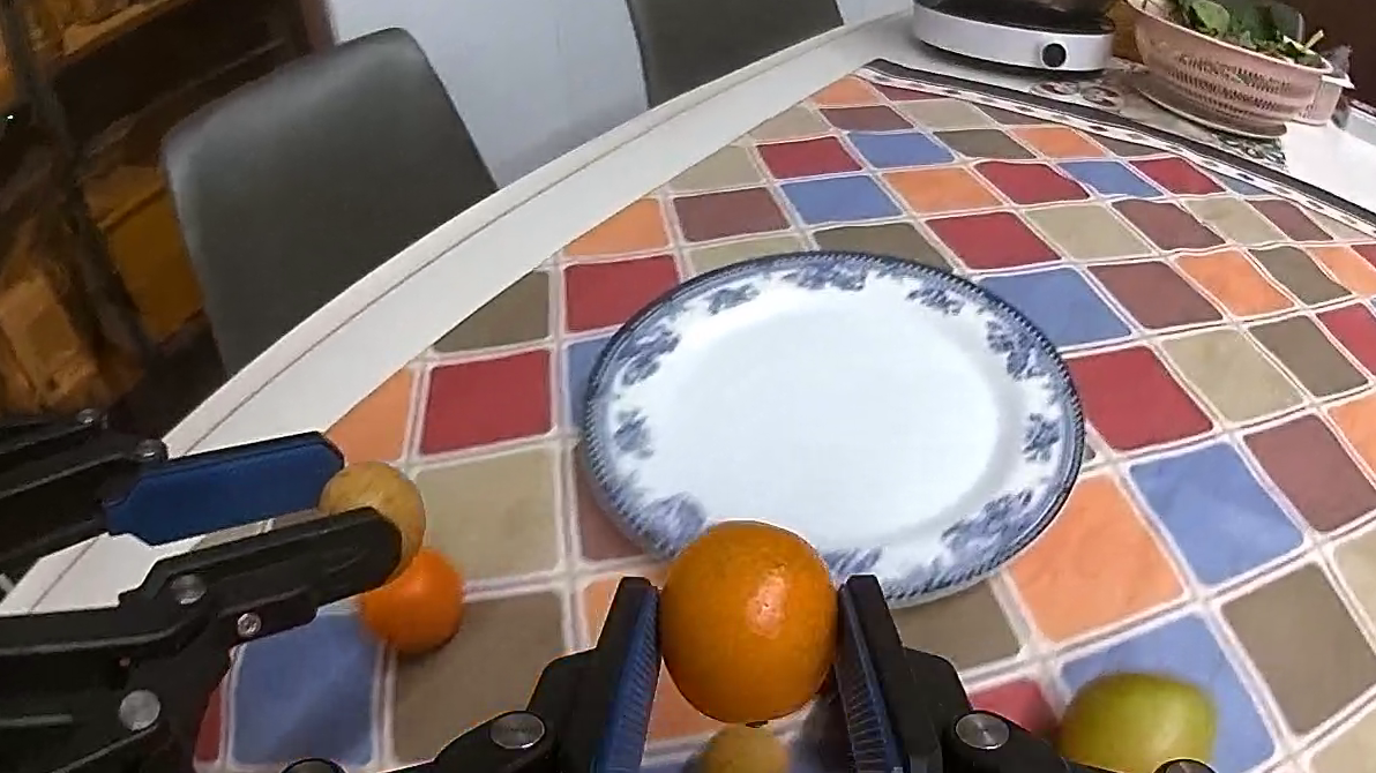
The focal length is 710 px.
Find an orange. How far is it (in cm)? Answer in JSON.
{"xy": [746, 603], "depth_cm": 10.7}
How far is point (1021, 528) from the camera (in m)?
0.249
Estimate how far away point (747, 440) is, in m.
0.304
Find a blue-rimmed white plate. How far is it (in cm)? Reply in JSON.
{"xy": [874, 406], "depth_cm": 31.5}
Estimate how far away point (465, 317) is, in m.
0.393
